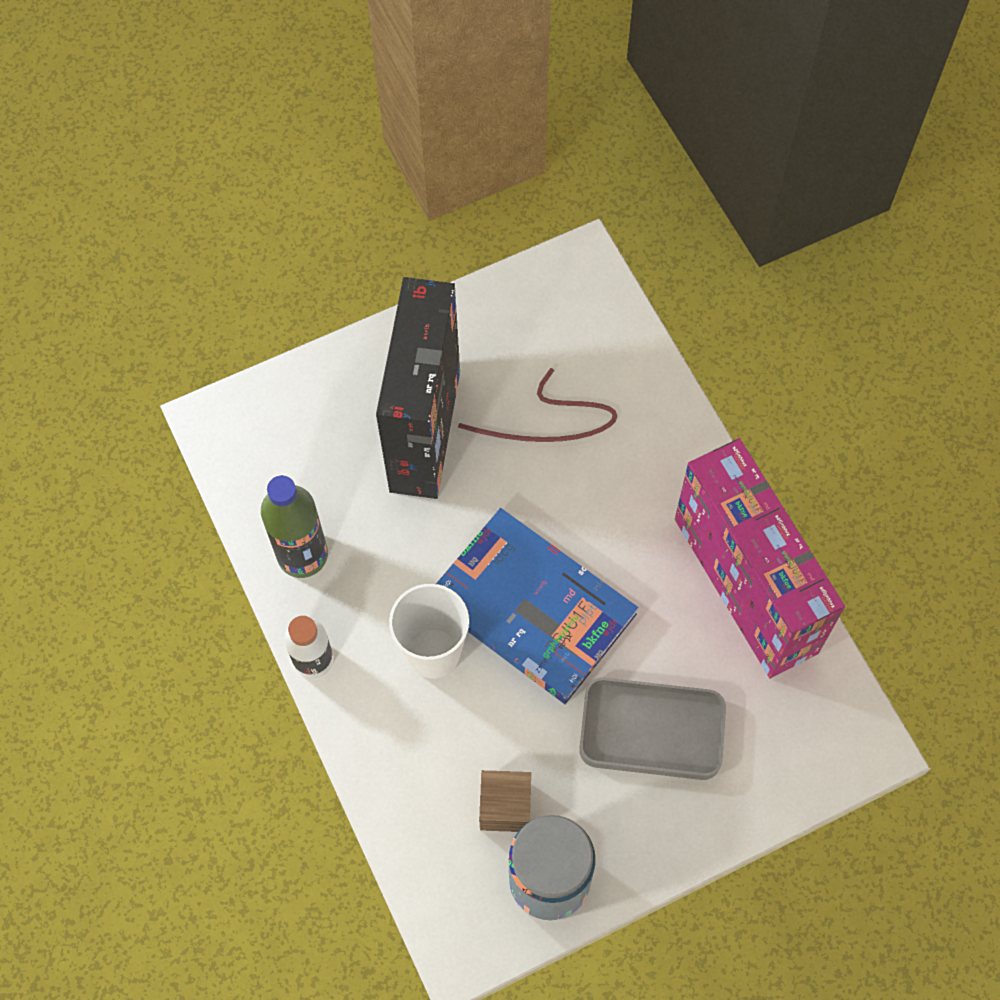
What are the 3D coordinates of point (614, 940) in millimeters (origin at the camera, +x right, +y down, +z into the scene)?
(181, 698, 2632)

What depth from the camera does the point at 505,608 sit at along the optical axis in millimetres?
1852

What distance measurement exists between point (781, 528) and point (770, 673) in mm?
185

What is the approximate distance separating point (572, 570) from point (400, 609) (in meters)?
0.212

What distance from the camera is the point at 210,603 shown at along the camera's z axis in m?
2.856

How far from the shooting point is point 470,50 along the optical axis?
2749 mm

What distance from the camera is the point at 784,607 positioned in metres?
1.703

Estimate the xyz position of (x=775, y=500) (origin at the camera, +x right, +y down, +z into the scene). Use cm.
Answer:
(29.0, 0.1, 175.0)

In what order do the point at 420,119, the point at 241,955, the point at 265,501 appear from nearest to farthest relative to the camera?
the point at 265,501, the point at 241,955, the point at 420,119

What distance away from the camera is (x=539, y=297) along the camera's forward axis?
2033 millimetres

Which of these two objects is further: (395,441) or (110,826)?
(110,826)

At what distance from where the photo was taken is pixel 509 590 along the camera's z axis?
1860 mm

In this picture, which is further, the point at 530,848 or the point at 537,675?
the point at 537,675

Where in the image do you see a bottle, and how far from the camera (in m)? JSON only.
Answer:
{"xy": [308, 647], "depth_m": 1.769}

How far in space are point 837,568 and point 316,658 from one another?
52.70 inches

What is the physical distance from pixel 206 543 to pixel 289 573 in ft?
3.442

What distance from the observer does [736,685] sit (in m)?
1.840

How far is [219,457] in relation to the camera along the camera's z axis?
6.405 feet
